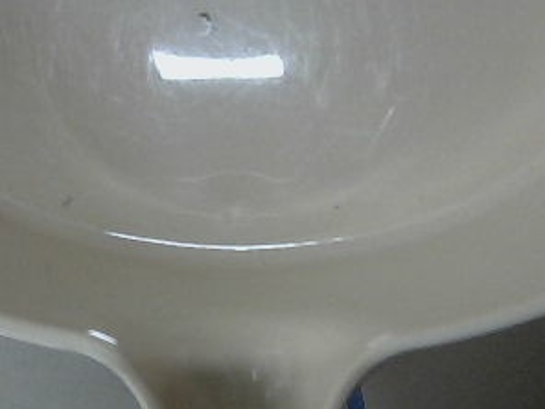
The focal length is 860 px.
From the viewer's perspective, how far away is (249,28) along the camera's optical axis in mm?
193

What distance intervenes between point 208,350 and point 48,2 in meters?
0.094

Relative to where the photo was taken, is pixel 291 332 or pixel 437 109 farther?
pixel 437 109

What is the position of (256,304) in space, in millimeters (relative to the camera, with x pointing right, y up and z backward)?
(-3, -18, -157)

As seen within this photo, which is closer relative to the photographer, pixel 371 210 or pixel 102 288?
pixel 102 288

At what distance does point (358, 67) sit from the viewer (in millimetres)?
194

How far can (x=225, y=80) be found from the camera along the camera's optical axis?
0.193 meters

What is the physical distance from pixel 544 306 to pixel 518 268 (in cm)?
1.3

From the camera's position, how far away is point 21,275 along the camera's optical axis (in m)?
0.161

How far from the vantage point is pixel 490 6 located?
19.4 cm

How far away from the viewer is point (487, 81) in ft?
0.638

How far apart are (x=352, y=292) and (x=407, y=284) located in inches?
0.42

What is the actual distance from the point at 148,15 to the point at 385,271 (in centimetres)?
7.8

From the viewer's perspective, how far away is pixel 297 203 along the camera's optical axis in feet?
0.622

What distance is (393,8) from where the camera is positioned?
0.194 m

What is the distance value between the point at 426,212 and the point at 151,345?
2.84 inches

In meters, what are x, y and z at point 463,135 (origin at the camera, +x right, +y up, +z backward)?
(0.041, 0.015, -0.193)

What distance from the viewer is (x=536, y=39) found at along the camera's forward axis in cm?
19.5

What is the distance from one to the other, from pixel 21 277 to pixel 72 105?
4.8cm

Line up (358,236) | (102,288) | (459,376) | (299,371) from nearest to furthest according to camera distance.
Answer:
(299,371) < (102,288) < (358,236) < (459,376)

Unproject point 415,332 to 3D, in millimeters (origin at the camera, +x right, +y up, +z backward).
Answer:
(23, -21, -144)

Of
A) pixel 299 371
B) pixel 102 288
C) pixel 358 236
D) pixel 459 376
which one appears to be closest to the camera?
pixel 299 371

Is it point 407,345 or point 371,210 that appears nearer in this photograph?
point 407,345
